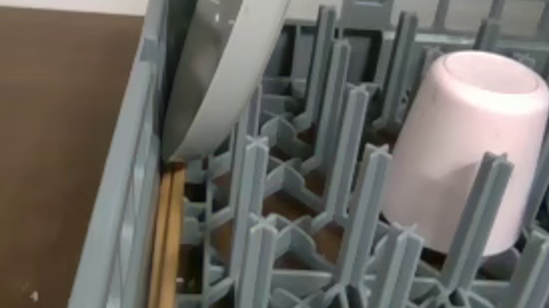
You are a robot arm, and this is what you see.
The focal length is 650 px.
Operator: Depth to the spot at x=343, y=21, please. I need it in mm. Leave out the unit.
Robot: 472
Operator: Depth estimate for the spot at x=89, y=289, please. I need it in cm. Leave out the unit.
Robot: 19.1
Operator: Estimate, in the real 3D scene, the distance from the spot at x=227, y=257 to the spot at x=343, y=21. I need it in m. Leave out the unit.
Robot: 0.211
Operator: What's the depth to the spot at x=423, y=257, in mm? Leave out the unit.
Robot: 344
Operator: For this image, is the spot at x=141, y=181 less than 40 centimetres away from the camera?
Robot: yes
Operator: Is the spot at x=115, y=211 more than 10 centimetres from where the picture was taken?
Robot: yes
